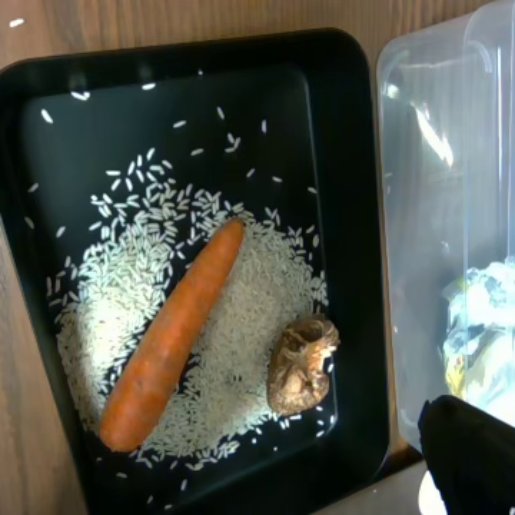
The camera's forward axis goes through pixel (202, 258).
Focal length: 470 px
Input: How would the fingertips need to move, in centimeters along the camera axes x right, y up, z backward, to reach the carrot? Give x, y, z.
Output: (-1.6, -0.4, -14.1)
